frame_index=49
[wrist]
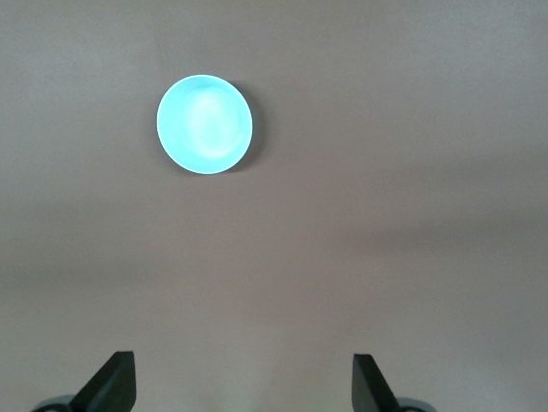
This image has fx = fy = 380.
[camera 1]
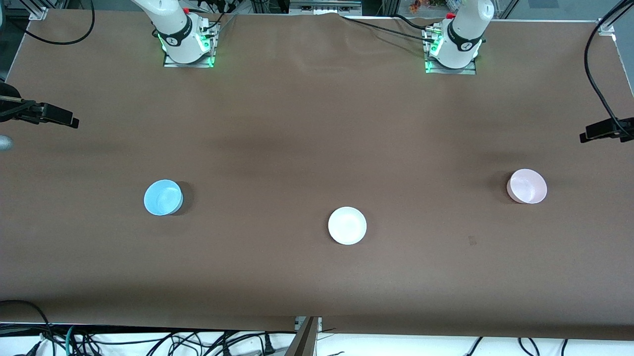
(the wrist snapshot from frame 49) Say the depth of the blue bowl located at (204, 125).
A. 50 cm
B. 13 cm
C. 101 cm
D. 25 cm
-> A. 50 cm
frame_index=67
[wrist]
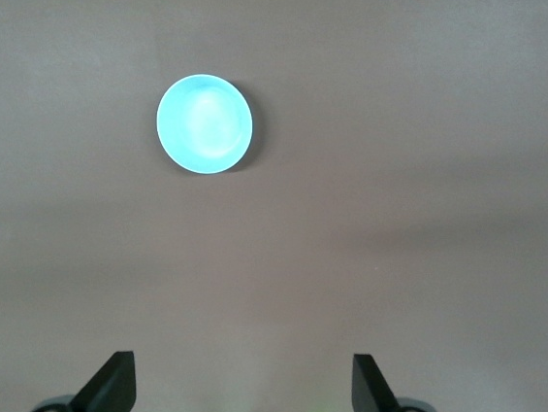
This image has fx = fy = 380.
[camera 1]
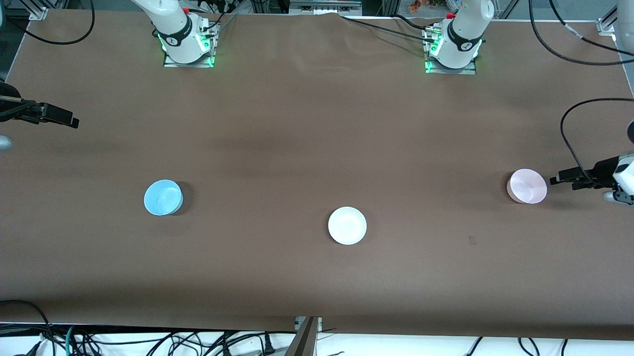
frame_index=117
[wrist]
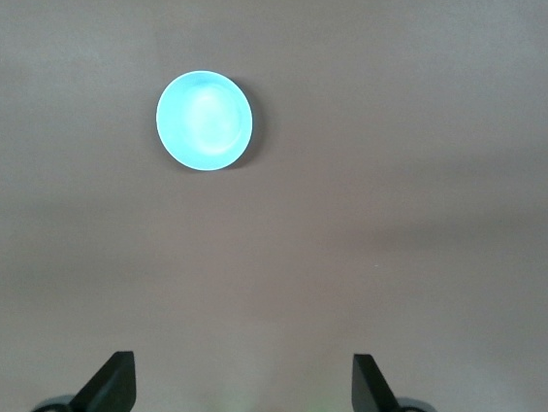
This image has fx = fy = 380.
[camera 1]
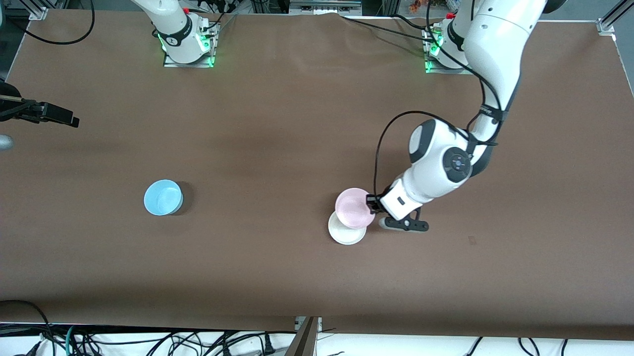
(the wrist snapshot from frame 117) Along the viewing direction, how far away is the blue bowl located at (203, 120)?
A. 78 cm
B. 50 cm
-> B. 50 cm
